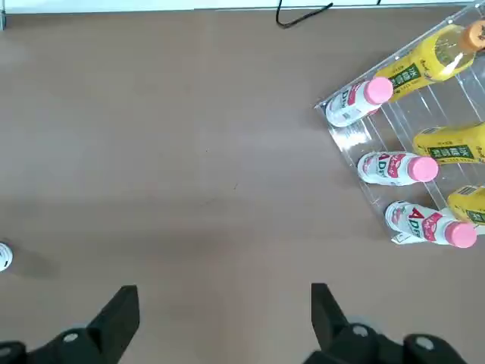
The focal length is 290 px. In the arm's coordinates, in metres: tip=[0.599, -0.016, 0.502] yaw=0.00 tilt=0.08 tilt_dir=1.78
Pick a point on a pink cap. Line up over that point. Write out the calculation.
Pink cap: at (377, 91)
Spot straight below the gripper: (244, 198)
Offset right in the picture ≈ 0.206 m
Offset up in the picture ≈ 0.178 m
Picture right, in the arm's axes = (cos(yaw), sin(yaw)) = (cos(0.00), sin(0.00)) = (1.000, 0.000)
Picture up, in the arm's axes = (-sin(yaw), cos(yaw)) = (0.000, 1.000)
Move = offset right × picture right + offset up × picture up = 0.206 × (1.000, 0.000) + 0.178 × (0.000, 1.000) = (0.206, 0.178) m
Target = tip + move = (0.599, -0.016) + (0.206, 0.178) = (0.805, 0.162) m
Length of the move = √(0.206² + 0.178²) = 0.272 m
Lined up already (within 0.02 m)? 0.272 ≥ 0.02, so no
